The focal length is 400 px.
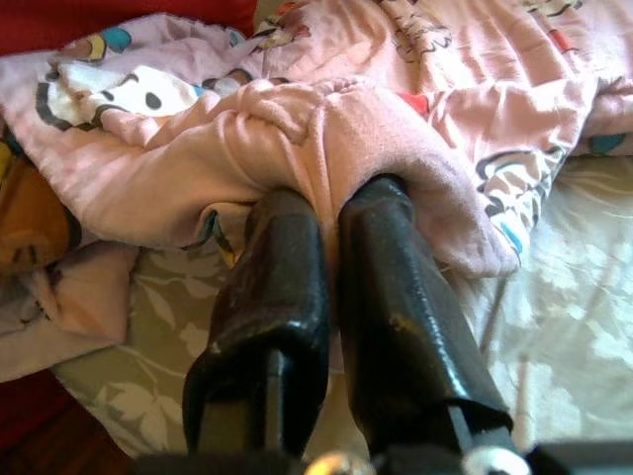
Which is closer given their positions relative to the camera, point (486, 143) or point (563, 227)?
point (486, 143)

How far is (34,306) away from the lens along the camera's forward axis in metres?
0.350

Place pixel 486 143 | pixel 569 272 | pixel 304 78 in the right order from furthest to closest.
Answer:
pixel 304 78
pixel 569 272
pixel 486 143

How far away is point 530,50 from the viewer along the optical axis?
635 mm

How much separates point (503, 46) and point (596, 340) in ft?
1.634

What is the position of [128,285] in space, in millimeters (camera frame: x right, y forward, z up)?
(-167, 360, -47)

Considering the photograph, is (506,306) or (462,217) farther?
(506,306)

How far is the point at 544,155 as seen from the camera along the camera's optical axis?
33.3cm

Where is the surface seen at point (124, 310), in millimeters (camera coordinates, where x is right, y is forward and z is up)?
(-167, 351, -68)

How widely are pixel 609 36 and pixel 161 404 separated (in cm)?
89.7

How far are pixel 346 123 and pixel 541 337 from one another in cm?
36.9

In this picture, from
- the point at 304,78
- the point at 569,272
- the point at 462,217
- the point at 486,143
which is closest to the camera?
the point at 462,217

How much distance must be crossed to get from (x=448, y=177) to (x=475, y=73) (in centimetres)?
58.5

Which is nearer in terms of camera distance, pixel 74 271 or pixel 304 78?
pixel 74 271

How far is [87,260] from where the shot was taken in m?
0.351

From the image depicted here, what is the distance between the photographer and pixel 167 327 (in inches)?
13.91

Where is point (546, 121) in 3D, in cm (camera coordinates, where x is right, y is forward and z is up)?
(20.4, 34.1, 9.8)

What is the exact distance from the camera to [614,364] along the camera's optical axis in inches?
14.15

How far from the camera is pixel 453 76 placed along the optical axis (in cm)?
55.9

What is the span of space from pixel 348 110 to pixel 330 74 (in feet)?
1.637

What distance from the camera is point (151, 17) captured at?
552mm

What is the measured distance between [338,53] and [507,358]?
47.6 cm

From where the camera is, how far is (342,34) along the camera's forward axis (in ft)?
2.097
